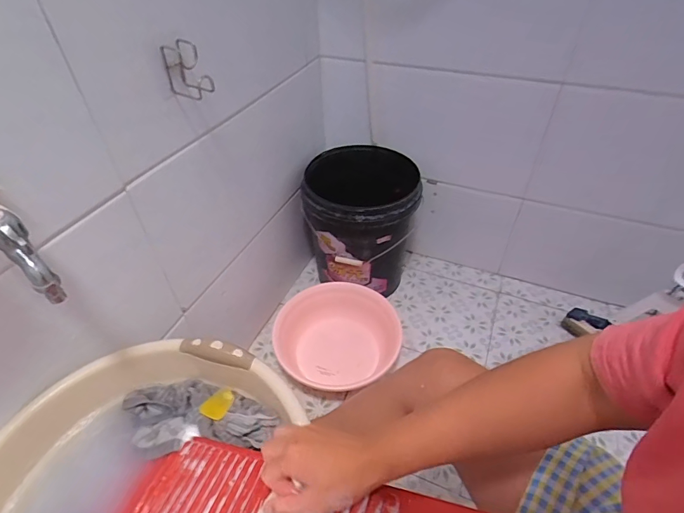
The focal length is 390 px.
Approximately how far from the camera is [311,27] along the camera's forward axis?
3.841ft

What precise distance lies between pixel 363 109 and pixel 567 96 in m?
0.562

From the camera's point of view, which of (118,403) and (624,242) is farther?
(624,242)

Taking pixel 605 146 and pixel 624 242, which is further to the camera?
pixel 624 242

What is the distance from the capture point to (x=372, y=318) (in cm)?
112.2

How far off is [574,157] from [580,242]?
0.276 meters

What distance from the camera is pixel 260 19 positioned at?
1.284 m

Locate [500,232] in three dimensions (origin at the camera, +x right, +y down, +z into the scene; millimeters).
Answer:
(480, -72, 1190)

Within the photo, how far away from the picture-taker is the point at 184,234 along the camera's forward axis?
80.2 cm

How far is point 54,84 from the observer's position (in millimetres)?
481

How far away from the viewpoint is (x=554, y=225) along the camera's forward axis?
1.104 metres

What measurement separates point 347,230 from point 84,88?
0.598 meters

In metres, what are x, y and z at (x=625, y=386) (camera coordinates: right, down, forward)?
(0.210, 0.096, 0.291)

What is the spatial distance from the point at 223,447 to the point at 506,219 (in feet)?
3.164

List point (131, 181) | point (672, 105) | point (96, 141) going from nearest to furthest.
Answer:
point (96, 141), point (131, 181), point (672, 105)

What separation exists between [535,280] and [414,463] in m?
1.050

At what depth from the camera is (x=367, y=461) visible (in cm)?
35.7

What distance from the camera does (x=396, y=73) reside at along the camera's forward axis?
1031mm

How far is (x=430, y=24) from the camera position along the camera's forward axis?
0.807m

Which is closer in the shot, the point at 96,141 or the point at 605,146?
the point at 96,141

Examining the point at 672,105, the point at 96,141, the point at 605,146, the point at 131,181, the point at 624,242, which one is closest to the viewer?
the point at 96,141

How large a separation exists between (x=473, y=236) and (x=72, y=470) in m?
1.108

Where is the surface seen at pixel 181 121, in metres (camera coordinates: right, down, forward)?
(-0.277, -0.233, 0.682)
